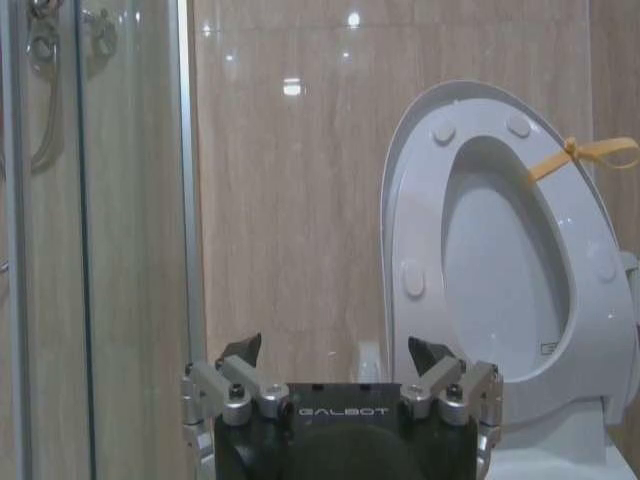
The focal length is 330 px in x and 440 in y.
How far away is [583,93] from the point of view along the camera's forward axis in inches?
33.88

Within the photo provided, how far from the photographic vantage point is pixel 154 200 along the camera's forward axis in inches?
24.14

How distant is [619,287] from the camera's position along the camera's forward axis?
1.577ft

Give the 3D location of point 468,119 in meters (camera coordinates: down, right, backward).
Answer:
(-0.167, 0.257, -0.556)

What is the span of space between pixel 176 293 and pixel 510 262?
0.657m

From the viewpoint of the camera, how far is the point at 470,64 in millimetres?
854

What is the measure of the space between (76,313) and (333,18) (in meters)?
0.757

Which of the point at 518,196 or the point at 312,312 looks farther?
the point at 312,312

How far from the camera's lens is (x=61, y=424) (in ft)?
1.151

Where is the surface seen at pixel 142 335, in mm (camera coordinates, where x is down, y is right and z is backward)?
(112, -303, -547)

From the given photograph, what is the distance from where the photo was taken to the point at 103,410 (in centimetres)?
41.8

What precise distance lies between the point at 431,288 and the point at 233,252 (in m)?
0.491

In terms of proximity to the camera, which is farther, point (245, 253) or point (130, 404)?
point (245, 253)

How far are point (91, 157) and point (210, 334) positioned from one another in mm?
432

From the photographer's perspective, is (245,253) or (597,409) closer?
(597,409)

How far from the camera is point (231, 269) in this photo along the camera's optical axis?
790 mm

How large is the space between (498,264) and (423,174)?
0.619 feet

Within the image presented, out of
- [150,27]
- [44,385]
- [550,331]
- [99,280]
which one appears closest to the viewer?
[44,385]

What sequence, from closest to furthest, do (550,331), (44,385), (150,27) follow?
(44,385), (550,331), (150,27)

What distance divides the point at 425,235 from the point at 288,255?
38.0cm

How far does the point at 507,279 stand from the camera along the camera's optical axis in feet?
1.858

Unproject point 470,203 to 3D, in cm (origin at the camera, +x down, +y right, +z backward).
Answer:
(-6.0, 27.5, -58.7)

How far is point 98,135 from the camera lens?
17.65 inches
